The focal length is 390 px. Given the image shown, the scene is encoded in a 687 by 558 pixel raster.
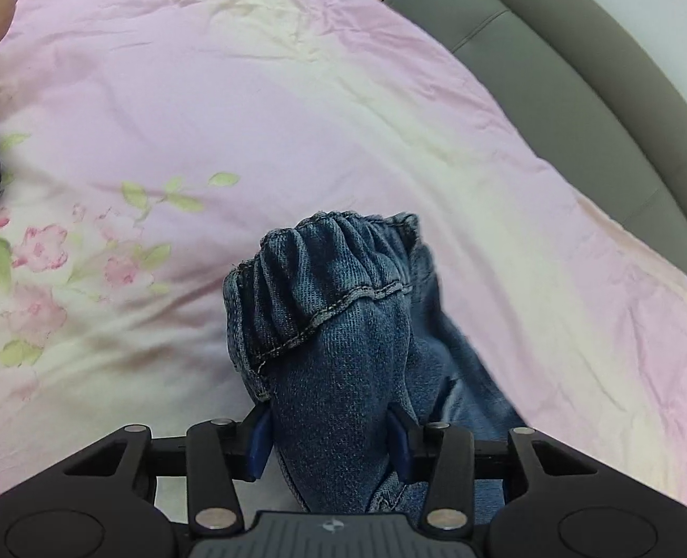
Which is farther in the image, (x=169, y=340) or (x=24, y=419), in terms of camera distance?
(x=169, y=340)

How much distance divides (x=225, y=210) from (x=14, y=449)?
19.5 cm

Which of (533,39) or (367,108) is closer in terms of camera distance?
(367,108)

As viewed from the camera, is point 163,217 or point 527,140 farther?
point 527,140

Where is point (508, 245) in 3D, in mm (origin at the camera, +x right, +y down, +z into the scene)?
(212, -46, 472)

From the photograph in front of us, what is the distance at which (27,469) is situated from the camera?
4.40 inches

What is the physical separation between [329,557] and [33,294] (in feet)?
0.619

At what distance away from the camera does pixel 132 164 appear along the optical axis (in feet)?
0.760

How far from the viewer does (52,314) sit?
15.5cm

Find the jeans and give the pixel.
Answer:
(331, 360)

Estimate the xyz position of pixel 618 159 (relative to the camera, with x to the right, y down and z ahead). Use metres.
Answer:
(0.738, -0.336, 0.830)

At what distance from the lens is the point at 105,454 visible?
7.5 centimetres

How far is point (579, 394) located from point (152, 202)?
1.581 feet

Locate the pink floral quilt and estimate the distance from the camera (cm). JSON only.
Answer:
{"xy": [278, 118], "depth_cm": 35.4}

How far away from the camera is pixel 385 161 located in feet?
1.362

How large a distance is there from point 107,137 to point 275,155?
5.52 inches

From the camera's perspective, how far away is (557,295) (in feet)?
1.602

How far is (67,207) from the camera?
187 millimetres

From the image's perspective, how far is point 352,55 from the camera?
560 millimetres
